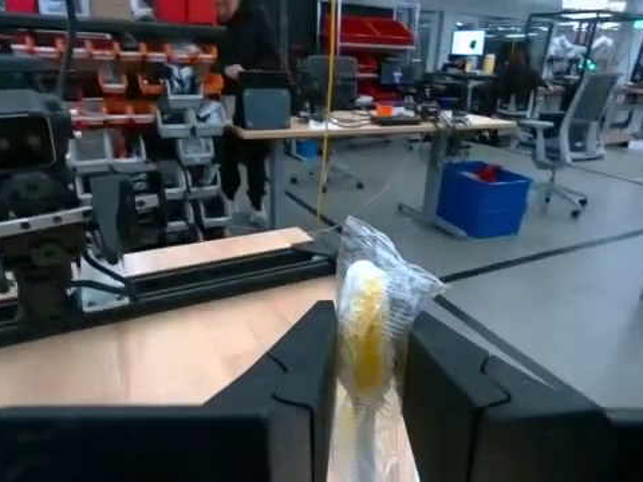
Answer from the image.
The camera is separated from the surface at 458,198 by 2.93 meters.
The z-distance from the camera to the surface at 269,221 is 2.60 meters.
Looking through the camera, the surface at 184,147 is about 2.05 meters away.
